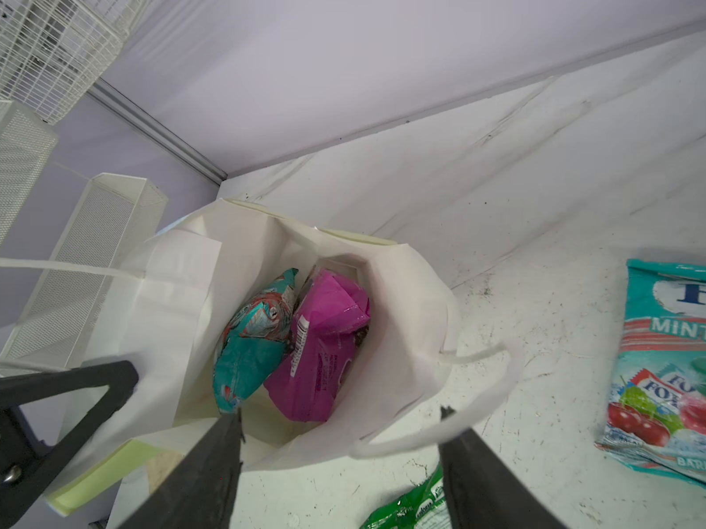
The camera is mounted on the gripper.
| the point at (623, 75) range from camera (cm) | 34.2 |
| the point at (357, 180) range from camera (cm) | 49.1 |
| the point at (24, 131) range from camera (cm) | 36.0 |
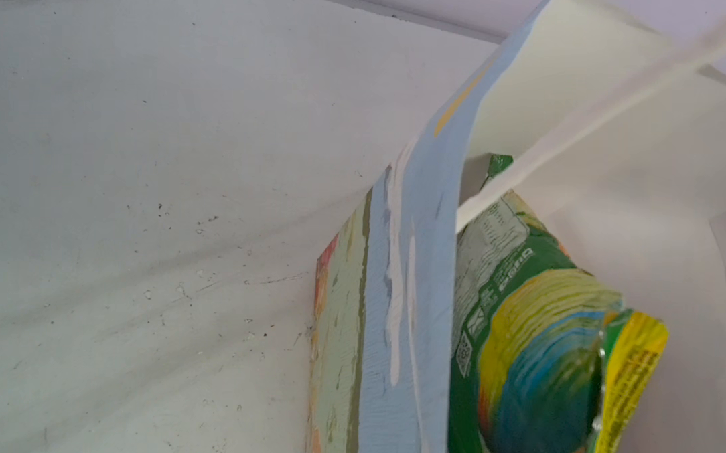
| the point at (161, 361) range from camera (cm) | 31.9 |
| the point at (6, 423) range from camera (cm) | 29.2 |
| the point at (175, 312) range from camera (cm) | 33.3 |
